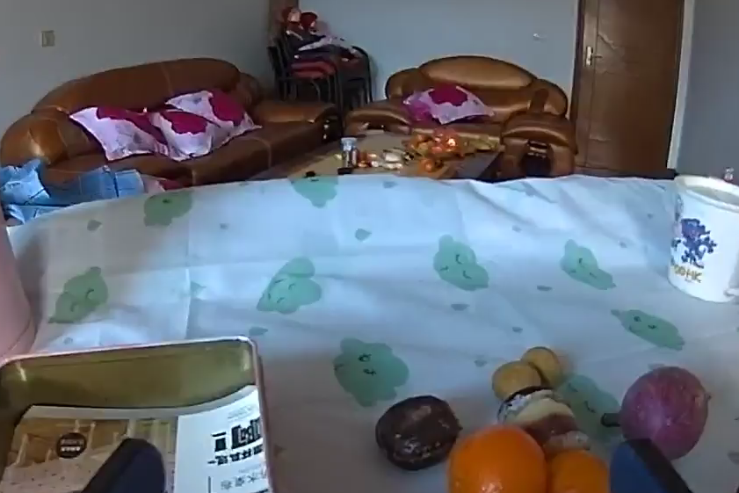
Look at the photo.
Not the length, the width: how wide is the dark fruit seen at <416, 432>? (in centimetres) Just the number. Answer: 3.9
